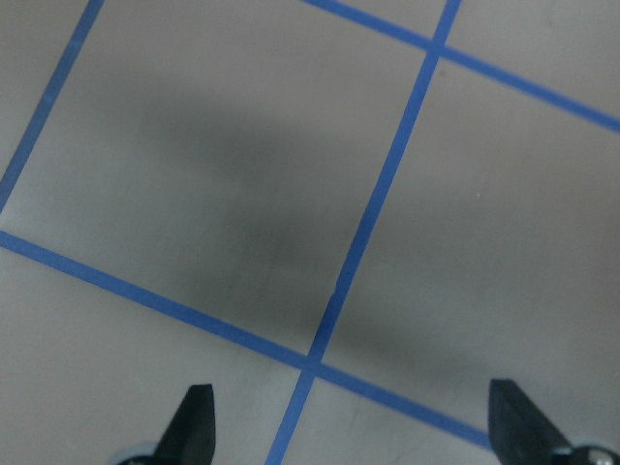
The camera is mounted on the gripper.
The distance separating the blue tape grid @ 313,368 from the fingertips is 172 millimetres.
